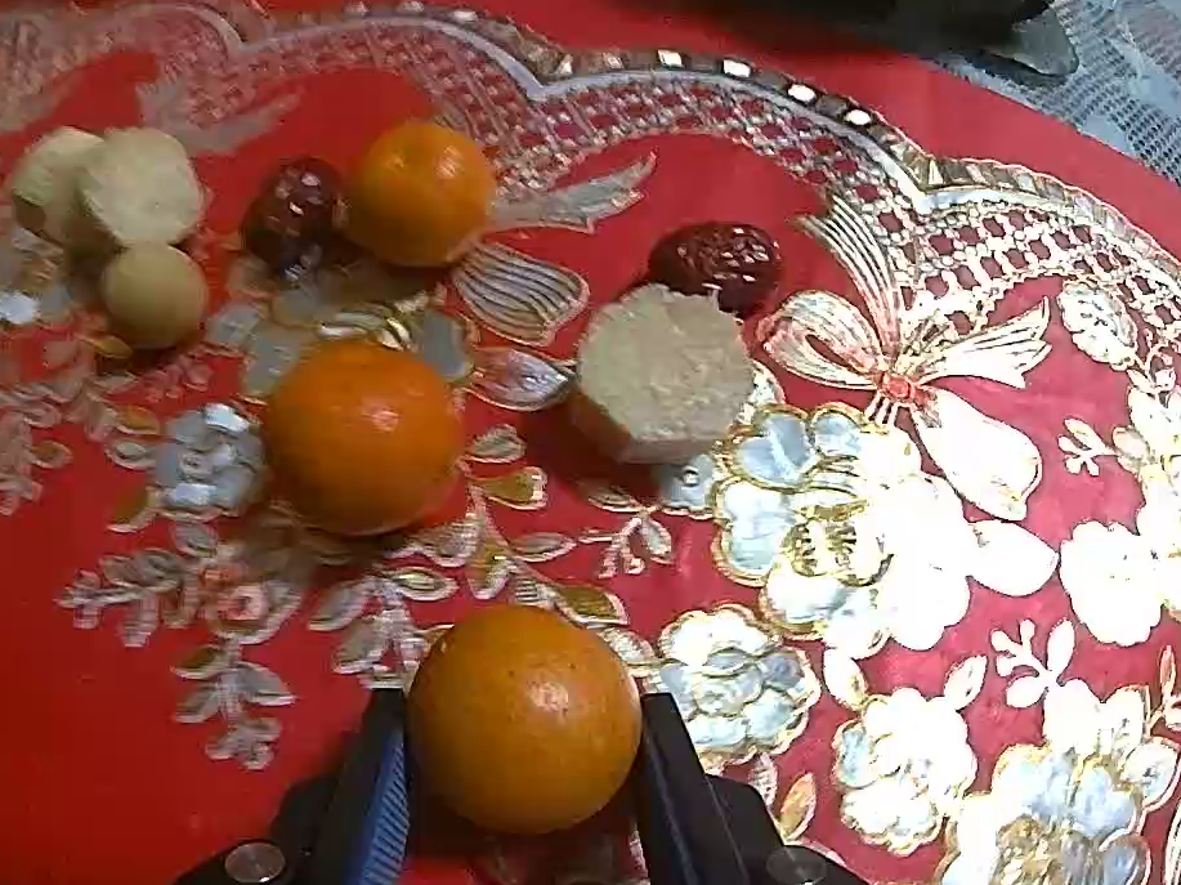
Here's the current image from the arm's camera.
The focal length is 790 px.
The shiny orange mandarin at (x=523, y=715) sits 3.9 in from the camera.
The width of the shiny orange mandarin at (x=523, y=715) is 1.3 in.
